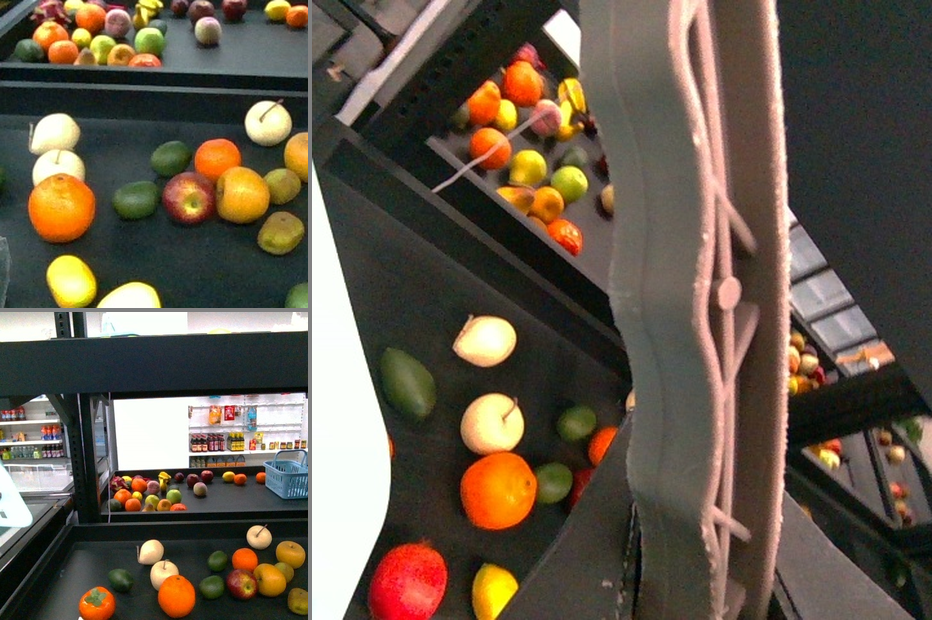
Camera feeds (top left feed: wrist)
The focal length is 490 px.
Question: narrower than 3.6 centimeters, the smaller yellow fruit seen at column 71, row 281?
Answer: nope

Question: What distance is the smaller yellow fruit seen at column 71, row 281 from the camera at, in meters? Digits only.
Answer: 0.603

